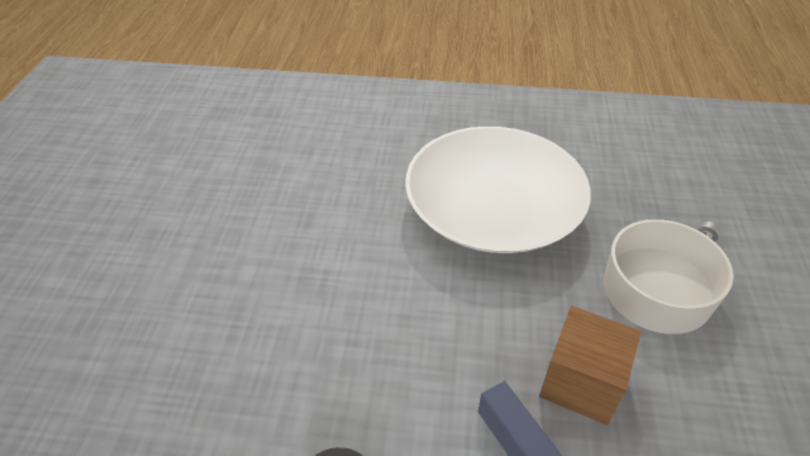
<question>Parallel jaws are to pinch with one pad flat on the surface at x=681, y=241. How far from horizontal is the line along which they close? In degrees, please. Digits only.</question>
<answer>3</answer>
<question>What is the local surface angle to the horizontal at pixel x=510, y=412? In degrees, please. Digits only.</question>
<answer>0</answer>
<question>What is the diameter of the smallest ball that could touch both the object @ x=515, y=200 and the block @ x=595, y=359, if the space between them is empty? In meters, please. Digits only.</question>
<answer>0.06</answer>
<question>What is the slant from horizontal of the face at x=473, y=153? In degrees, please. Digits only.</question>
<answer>40</answer>
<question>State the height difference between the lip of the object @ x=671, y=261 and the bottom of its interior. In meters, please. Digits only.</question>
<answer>0.03</answer>
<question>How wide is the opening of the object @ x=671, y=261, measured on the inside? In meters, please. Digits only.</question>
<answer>0.07</answer>
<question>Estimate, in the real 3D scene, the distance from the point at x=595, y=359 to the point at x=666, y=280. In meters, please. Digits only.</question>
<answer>0.12</answer>
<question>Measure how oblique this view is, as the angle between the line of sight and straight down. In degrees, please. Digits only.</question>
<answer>44</answer>
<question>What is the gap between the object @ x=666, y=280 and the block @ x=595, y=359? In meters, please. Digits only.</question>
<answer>0.04</answer>
